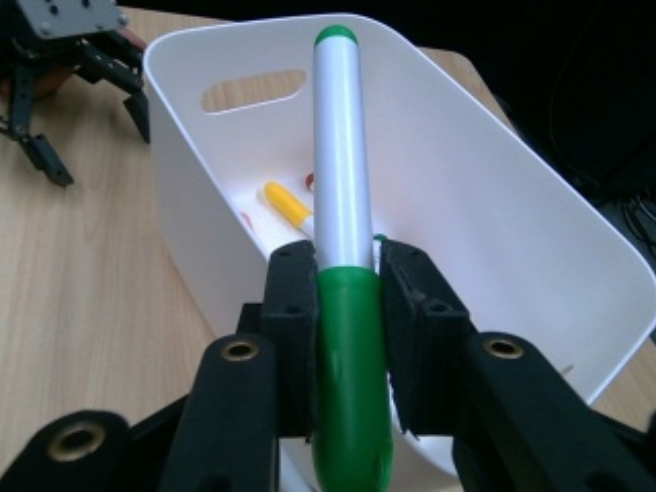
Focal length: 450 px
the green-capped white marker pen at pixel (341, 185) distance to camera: 126 millimetres
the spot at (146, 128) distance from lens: 367 millimetres
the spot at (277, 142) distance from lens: 358 millimetres
